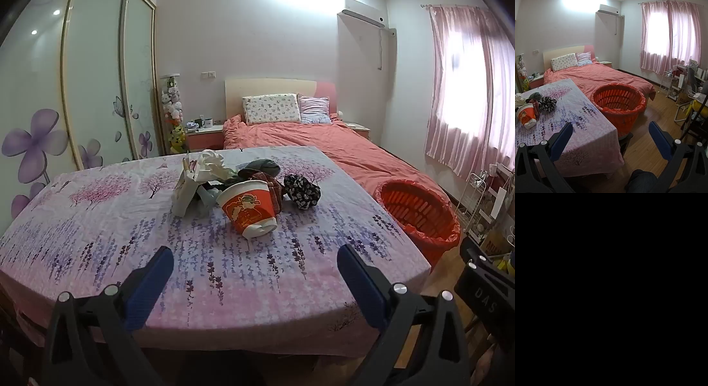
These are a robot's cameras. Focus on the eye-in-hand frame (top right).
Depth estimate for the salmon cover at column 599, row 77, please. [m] 1.44 metres.
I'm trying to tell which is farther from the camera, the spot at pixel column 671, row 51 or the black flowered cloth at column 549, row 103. The spot at pixel column 671, row 51.
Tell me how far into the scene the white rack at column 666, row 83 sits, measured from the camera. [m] 2.10 metres.
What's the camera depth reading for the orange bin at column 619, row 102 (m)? 0.61 metres.
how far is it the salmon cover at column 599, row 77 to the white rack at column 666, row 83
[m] 1.77 metres.
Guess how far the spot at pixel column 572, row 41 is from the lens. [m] 2.01 metres.
